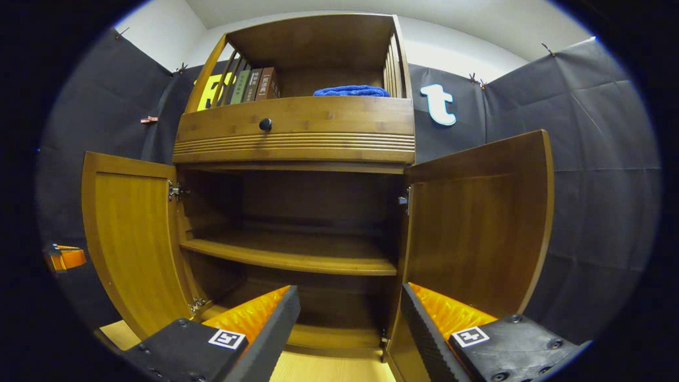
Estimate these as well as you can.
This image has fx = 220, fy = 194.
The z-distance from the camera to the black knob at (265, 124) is 13.6 inches.
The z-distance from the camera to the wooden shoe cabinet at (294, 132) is 14.3 inches.
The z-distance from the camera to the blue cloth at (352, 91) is 17.9 inches.
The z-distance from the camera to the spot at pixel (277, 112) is 14.4 inches.
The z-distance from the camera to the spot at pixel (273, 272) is 28.9 inches.
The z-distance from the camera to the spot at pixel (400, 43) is 15.5 inches.
